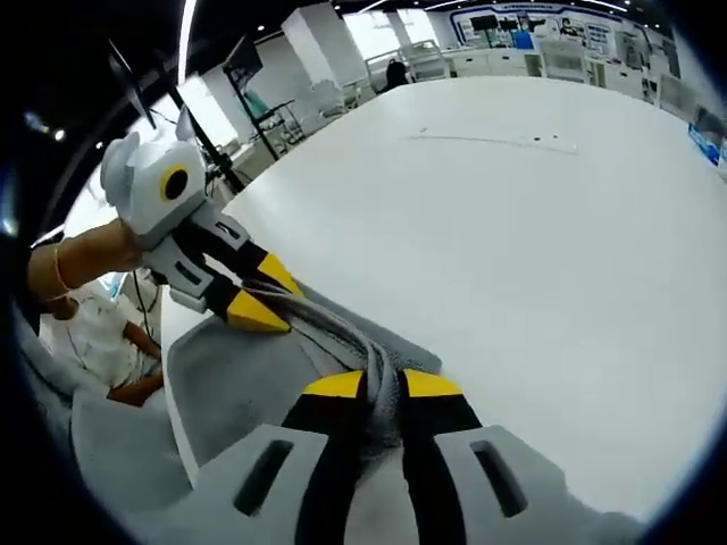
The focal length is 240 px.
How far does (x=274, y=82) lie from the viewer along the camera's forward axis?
10.670 feet

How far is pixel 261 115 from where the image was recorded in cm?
140.4

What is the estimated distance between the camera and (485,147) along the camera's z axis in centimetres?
27.7

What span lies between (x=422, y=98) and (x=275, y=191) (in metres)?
0.49

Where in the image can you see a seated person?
[97, 335]

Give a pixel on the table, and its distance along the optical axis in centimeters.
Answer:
(511, 228), 18.0 centimeters

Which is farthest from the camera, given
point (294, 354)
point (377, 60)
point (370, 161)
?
point (377, 60)

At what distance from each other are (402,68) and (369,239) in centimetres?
271.0

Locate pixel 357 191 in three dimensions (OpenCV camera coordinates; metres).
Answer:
(-0.023, -0.102, 0.318)

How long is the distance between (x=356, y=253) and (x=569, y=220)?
20.7cm

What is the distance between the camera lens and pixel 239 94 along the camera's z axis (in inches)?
49.41

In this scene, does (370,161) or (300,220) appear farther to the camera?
(370,161)

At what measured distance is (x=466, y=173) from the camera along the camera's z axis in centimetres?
25.4

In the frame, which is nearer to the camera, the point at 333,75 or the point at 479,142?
the point at 479,142

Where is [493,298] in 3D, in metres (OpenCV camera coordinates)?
(0.083, 0.022, 0.152)

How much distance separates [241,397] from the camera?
0.463ft

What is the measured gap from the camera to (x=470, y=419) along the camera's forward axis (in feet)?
0.21

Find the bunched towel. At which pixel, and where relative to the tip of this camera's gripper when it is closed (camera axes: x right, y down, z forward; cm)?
[244,392], offset (-10.9, 4.0, 1.6)

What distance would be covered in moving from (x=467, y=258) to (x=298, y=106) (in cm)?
493.0

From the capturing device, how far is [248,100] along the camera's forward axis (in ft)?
4.32
